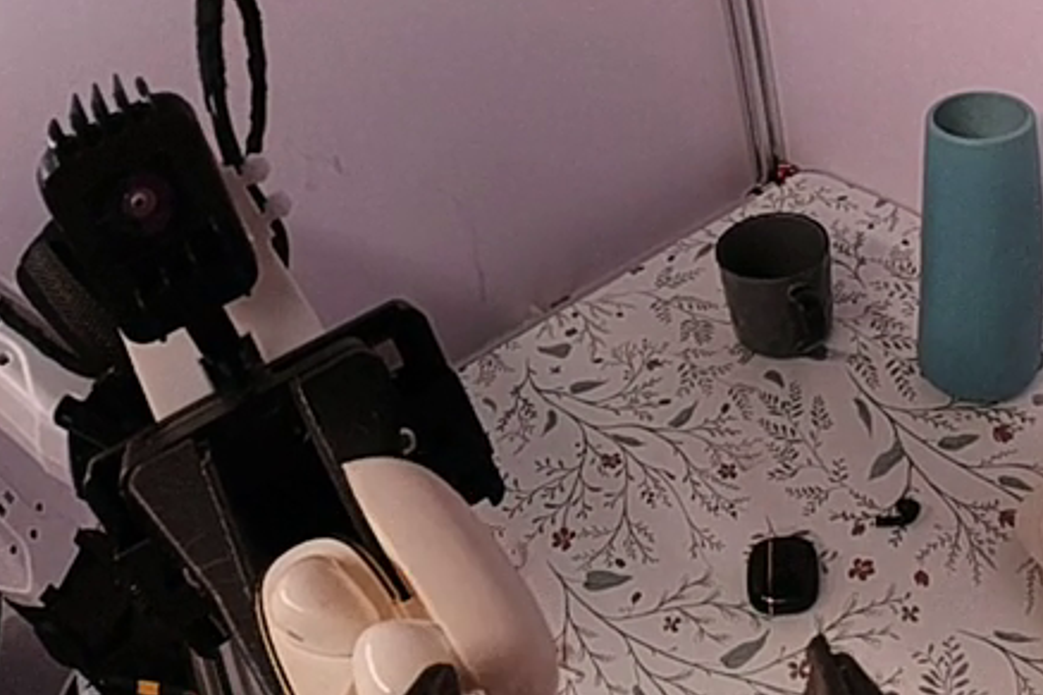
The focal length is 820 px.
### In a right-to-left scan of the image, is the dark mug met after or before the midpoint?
Before.

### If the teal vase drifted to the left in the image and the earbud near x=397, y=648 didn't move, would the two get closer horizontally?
Yes.

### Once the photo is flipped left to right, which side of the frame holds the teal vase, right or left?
Left.

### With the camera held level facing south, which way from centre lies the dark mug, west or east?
West.

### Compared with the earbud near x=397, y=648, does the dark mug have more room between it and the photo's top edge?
No.

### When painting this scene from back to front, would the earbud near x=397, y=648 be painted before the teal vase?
No.

